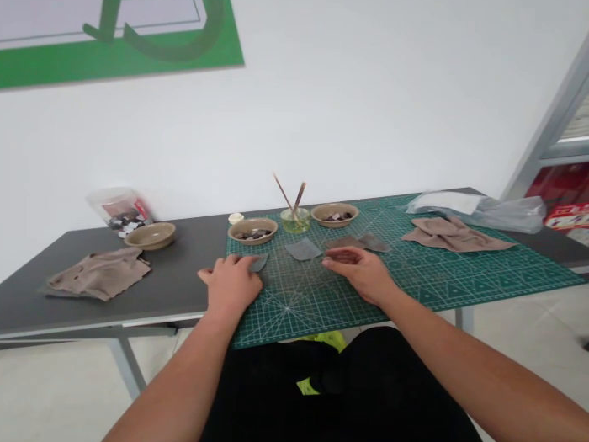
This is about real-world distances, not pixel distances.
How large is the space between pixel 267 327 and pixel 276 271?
0.140 m

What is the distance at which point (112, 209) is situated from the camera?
2.334 feet

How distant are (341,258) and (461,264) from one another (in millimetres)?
228

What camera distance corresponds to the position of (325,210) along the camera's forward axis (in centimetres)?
65.9

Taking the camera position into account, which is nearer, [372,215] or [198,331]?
[198,331]

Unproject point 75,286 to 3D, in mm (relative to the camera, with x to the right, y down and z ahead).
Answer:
(-426, 169, 501)

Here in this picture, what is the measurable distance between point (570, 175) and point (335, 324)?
1867 mm

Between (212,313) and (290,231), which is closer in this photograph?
(212,313)

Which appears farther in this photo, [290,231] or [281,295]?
[290,231]

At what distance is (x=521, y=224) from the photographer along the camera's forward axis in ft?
1.770

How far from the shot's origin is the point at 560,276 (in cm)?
43.1

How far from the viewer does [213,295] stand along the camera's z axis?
16.23 inches

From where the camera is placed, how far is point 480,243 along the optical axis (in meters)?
0.521

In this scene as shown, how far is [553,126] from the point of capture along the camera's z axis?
0.659 meters

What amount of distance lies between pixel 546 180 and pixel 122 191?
1771 mm

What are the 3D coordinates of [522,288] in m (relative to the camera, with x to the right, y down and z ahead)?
(0.372, 0.147, 0.420)

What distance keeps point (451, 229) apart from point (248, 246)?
0.433 metres

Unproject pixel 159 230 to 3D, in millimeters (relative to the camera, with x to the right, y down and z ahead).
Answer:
(-328, 30, 636)

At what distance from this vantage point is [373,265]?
0.408 m

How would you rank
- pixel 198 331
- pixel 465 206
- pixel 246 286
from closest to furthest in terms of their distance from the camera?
pixel 198 331 → pixel 246 286 → pixel 465 206

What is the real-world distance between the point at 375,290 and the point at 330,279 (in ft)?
0.325

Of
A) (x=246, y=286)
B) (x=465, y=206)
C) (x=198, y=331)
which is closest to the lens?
(x=198, y=331)

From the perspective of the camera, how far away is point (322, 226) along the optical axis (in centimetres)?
64.8
